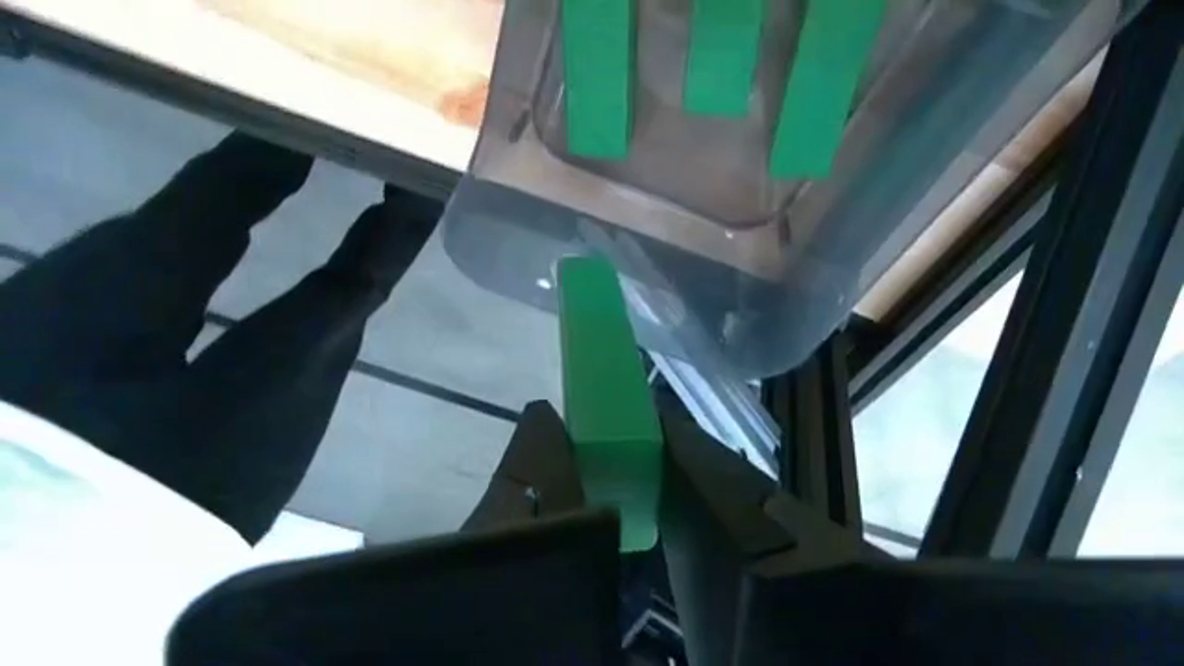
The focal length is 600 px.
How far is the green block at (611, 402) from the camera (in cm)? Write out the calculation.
True size ~ 1.6 cm
Edges: (565, 415), (649, 392)
Size in the image = sqrt((649 - 565)**2 + (415 - 392)**2) = 87 px
Depth = focal length * true size / size in the image = 600 * 1.6 / 87 = 11.0 cm
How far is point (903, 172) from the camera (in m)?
0.230
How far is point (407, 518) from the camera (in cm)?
263.0
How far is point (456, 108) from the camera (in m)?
0.264
